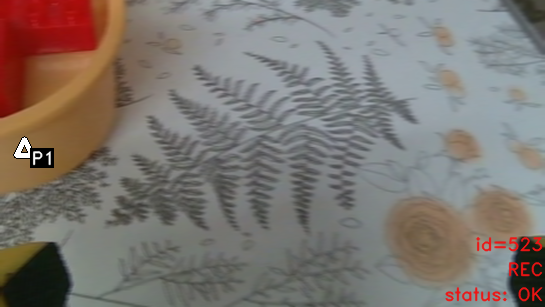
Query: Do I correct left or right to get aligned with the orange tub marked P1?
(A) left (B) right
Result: (A)
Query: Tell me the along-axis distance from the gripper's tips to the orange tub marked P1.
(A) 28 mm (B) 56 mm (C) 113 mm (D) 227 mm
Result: (B)
